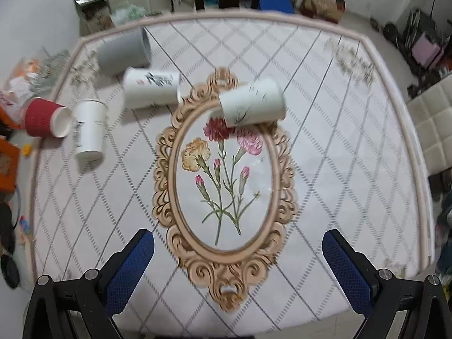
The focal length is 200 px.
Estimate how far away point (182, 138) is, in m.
0.312
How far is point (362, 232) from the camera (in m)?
0.292
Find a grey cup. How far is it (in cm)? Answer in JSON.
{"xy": [129, 49], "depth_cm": 28.4}
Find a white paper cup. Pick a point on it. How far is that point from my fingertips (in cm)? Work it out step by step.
Where the fingertips would meet: at (240, 228), depth ≈ 12.9 cm
White paper cup: at (258, 102), depth ≈ 27.2 cm
Forward = object depth - fingertip depth = 27.2 - 12.9 = 14.3 cm
Right of the fingertips ≈ 2.7 cm
Down from the fingertips ≈ -13.6 cm
Distance = √(forward² + right² + down²) = √(14.3² + 2.7² + (-13.6)²) = 19.9 cm
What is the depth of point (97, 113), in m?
0.264
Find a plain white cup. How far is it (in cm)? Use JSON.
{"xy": [89, 112], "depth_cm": 25.2}
